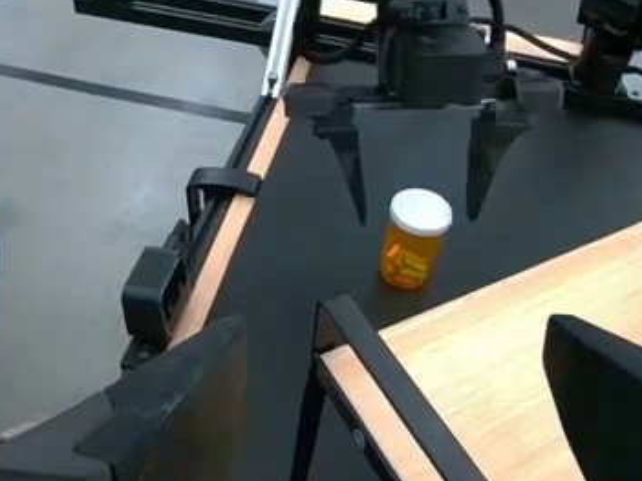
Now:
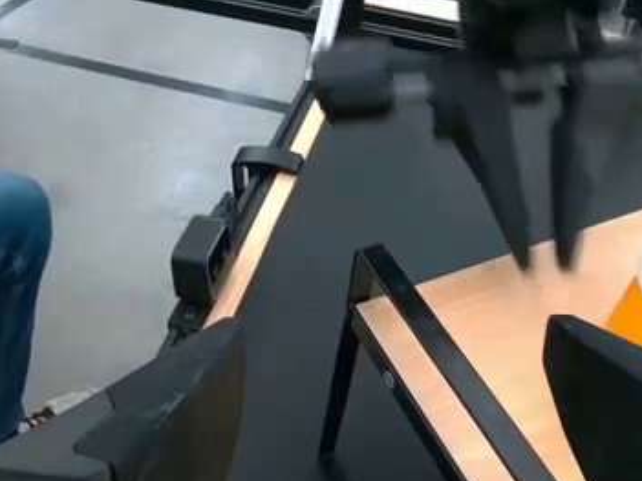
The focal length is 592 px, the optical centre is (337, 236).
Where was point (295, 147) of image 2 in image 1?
[252, 167]
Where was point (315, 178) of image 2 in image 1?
[274, 201]
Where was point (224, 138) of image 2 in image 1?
[183, 149]
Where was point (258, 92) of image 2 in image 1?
[217, 103]
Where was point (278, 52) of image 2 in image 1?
[234, 64]
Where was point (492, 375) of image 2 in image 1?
[469, 429]
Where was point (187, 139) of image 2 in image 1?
[142, 153]
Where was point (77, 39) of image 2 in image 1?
[24, 51]
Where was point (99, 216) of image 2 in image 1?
[52, 235]
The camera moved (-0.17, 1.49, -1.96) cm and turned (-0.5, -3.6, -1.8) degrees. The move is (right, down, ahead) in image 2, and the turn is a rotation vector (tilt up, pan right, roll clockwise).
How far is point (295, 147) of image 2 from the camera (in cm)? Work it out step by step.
Same point in image 1: (252, 167)
Lens distortion: small
Corrected for the turn = (252, 167) rotated by (0.5, 3.6, 1.8) degrees = (292, 160)
Parallax in y = 160 - 147 = 13 px
Pixels from centre = 160 - 236 = -76 px
Depth = (focal length · move down - pixels from centre · move ahead) / parallax = (592 · 1.49 - (-76) · (-1.96)) / 13 = (882.08 - 148.96) / 13 = 733.12 / 13 = 56.4 cm
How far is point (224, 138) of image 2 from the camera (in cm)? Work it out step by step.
Same point in image 1: (183, 149)
Lens distortion: small
Corrected for the turn = (183, 149) rotated by (0.5, 3.6, 1.8) degrees = (225, 141)
Parallax in y = 141 - 138 = 3 px, too small to triangulate
Depth ≈ 199.4 cm
